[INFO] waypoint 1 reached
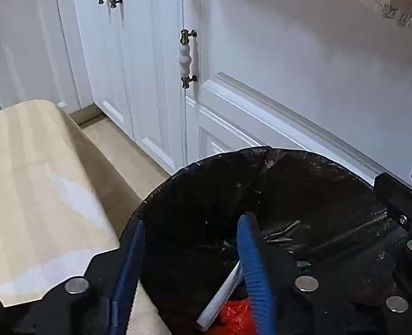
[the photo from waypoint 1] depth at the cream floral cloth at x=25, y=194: 17.8 cm
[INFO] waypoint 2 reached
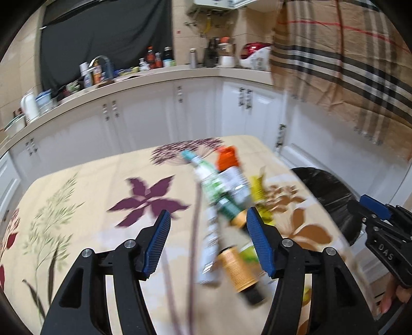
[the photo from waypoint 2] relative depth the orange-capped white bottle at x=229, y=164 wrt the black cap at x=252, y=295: 15.8 cm
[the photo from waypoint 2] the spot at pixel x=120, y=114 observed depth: 86.7 cm
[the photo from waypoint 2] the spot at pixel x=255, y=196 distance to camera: 21.4 cm
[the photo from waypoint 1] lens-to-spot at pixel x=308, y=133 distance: 43.9 cm
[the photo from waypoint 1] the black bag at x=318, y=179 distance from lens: 31.6 cm
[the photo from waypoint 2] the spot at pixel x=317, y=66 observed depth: 32.3 cm
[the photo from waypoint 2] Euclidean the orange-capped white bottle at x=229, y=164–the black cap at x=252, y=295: 20.7 cm
